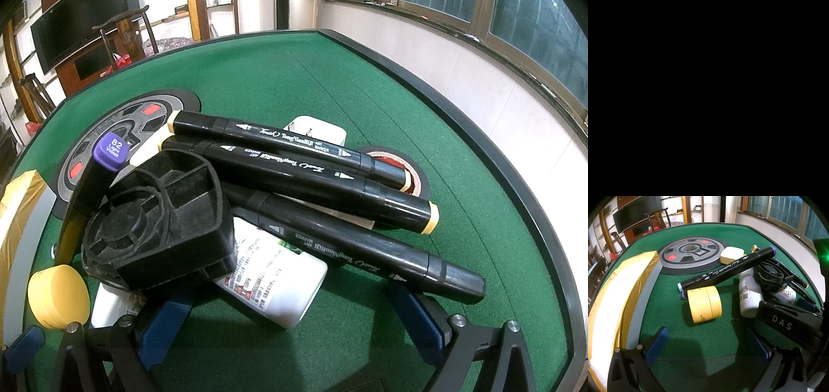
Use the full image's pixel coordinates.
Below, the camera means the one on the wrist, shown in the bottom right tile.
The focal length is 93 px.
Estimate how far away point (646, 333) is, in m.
0.11
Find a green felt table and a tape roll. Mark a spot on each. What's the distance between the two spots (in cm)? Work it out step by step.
Green felt table: pixel (693, 340), depth ≈ 10.5 cm
Tape roll: pixel (704, 306), depth ≈ 9.0 cm
Gap across the image ≈ 4.6 cm
Depth gap = 10.5 - 9.0 = 1.5 cm
Distance = √(gap across the image² + depth gap²) = √(4.6² + 1.5²) = 4.8 cm
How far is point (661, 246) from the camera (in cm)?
25.9
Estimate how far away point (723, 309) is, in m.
0.13
